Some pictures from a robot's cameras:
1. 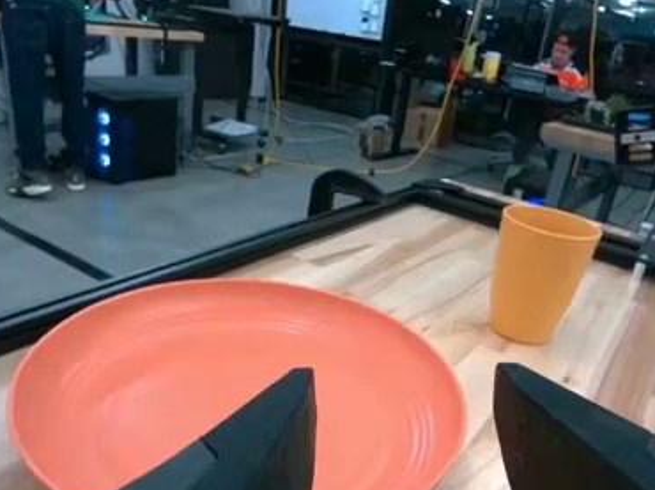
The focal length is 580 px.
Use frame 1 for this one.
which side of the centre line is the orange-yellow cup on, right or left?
Right.
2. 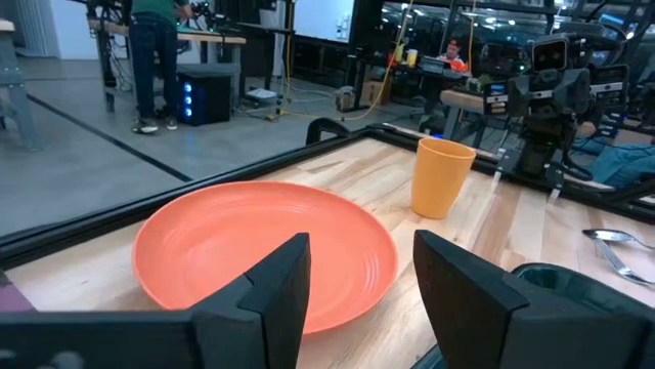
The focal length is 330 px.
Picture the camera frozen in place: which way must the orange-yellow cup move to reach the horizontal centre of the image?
Left.
